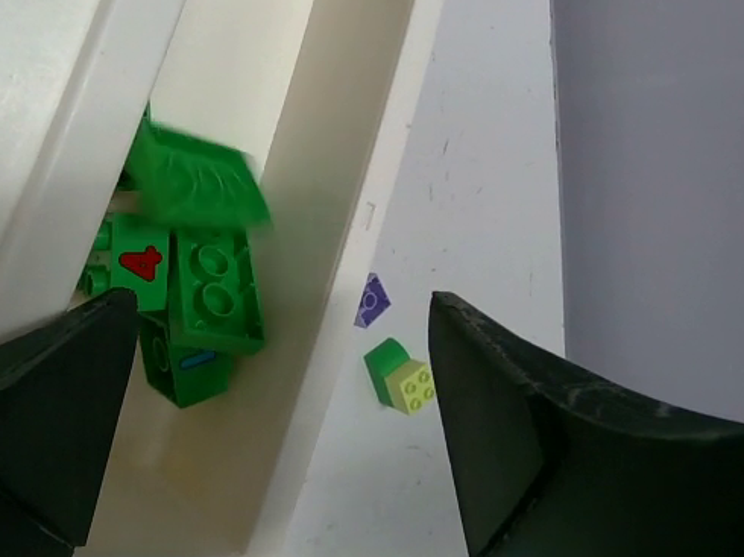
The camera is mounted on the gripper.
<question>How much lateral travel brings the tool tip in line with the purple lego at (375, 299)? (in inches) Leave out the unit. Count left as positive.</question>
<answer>-2.5</answer>
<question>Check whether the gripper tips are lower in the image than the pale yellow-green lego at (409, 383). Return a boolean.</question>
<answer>False</answer>
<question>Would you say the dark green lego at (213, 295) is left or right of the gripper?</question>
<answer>left</answer>
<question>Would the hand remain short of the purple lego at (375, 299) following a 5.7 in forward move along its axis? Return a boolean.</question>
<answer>True</answer>
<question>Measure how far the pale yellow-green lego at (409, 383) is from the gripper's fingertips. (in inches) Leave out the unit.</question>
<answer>14.2</answer>
